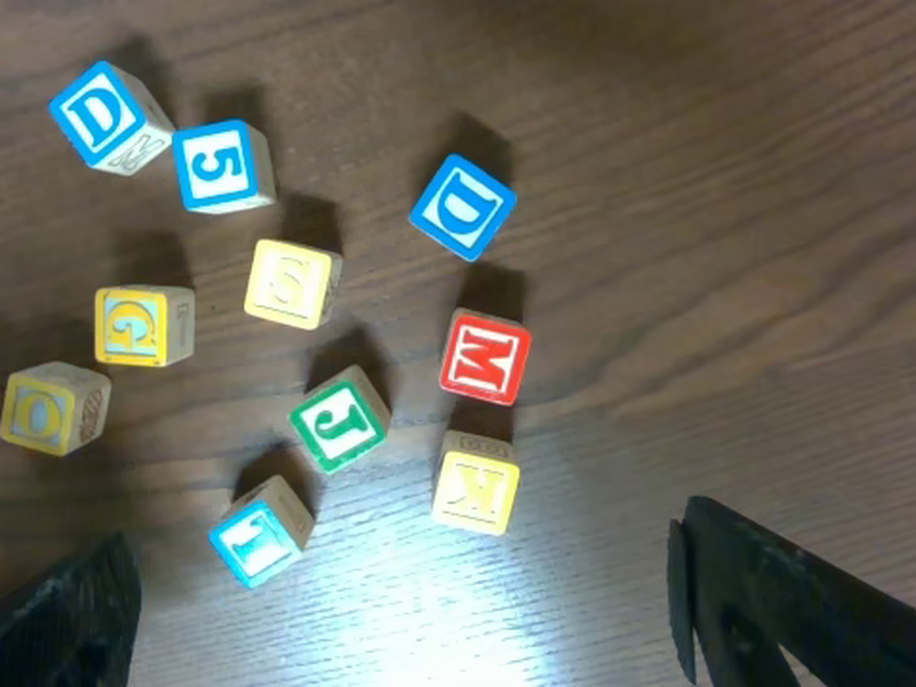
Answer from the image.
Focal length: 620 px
the blue-lettered cube seen at (464, 207) forward offset from the gripper tips along the approach axis: 16.0 centimeters
the yellow cube seen at (294, 270) separation from fingertips: 16.3 centimeters
hand-cam up/down offset from the tool axis to the blue-lettered cube seen at (464, 207): up: 2.0 centimeters
